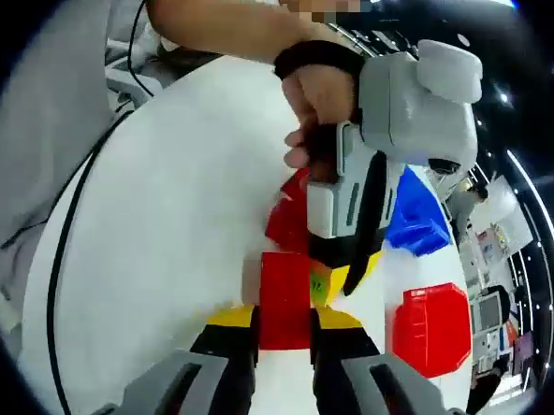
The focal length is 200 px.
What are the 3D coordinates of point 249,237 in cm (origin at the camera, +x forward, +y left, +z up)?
(14.7, 2.1, -2.3)

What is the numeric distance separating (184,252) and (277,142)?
0.171 metres

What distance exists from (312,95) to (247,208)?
9.9 centimetres

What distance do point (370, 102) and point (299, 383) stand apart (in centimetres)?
18.3

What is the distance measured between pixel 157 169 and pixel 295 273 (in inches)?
5.06

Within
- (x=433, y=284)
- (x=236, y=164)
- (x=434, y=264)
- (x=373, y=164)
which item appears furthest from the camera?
(x=434, y=264)

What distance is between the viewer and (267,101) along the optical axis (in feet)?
0.935

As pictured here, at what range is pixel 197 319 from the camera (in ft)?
0.320

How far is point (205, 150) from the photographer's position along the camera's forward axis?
0.556 feet

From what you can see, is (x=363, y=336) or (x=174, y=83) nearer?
(x=363, y=336)

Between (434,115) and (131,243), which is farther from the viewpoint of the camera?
(131,243)

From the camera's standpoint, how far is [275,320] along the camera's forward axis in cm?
9.8

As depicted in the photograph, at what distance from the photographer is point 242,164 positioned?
0.184m

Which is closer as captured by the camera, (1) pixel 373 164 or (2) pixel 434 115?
(2) pixel 434 115

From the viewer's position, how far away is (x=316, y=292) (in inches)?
4.95

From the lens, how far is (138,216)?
0.109 m

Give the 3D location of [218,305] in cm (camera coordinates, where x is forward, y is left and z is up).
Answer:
(10.9, 3.7, -6.1)

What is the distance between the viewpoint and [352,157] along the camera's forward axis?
9.3cm

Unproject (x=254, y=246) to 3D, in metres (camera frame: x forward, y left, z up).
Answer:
(0.145, 0.017, -0.029)

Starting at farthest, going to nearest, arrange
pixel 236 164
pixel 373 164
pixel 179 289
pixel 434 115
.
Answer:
pixel 236 164 → pixel 373 164 → pixel 179 289 → pixel 434 115

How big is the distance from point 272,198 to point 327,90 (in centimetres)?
11.0

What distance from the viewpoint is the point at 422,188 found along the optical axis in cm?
28.8

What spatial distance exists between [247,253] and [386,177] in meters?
0.119
